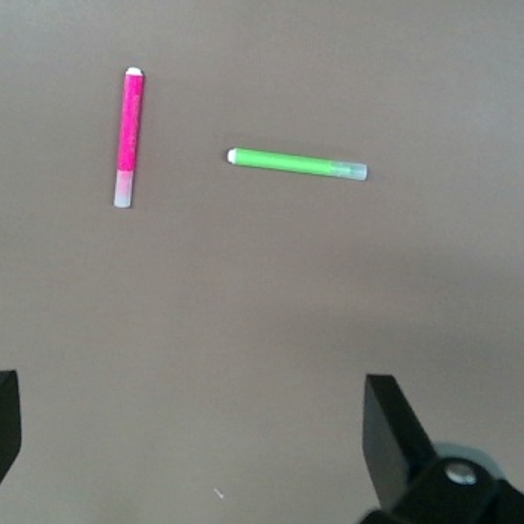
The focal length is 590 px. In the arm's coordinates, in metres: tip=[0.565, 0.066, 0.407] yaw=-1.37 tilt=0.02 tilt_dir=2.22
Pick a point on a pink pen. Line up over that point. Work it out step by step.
Pink pen: pixel (134, 76)
Going straight down, the gripper lands at: (230, 184)
Error right in the image ≈ -0.090 m
Error up in the image ≈ 0.104 m
Image right, in the arm's axes = (cos(yaw), sin(yaw)) = (cos(-1.37), sin(-1.37)) = (0.199, -0.980)
Image up, in the arm's axes = (-sin(yaw), cos(yaw)) = (0.980, 0.199)
Move = error right × image right + error up × image up = -0.090 × (0.199, -0.980) + 0.104 × (0.980, 0.199) = (0.084, 0.109) m
New position = tip + move = (0.565, 0.066) + (0.084, 0.109) = (0.649, 0.175) m
Length of the move = √(0.084² + 0.109²) = 0.138 m
Lined up before moving (within 0.02 m)? 0.138 ≥ 0.02, so no
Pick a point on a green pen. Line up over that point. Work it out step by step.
Green pen: pixel (244, 158)
Going straight down, the gripper lands at: (230, 184)
Error right in the image ≈ 0.014 m
Error up in the image ≈ 0.027 m
Image right, in the arm's axes = (cos(yaw), sin(yaw)) = (cos(-1.37), sin(-1.37)) = (0.199, -0.980)
Image up, in the arm's axes = (-sin(yaw), cos(yaw)) = (0.980, 0.199)
Move = error right × image right + error up × image up = 0.014 × (0.199, -0.980) + 0.027 × (0.980, 0.199) = (0.029, -0.008) m
New position = tip + move = (0.565, 0.066) + (0.029, -0.008) = (0.594, 0.058) m
Length of the move = √(0.029² + (-0.008)²) = 0.030 m
Lined up before moving (within 0.02 m)? 0.030 ≥ 0.02, so no
